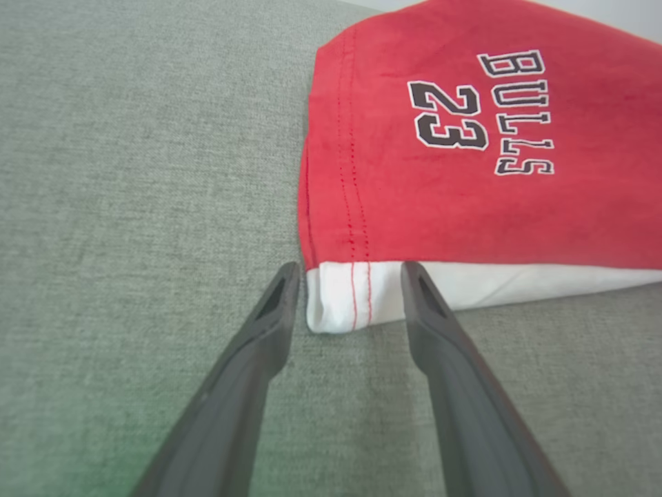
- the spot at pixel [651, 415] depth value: 113 millimetres
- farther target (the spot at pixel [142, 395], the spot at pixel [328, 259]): The spot at pixel [328, 259]
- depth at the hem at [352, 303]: 107 millimetres
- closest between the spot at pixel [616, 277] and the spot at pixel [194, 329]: The spot at pixel [194, 329]
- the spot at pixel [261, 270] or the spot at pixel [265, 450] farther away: The spot at pixel [261, 270]
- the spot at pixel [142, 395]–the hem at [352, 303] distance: 64 millimetres
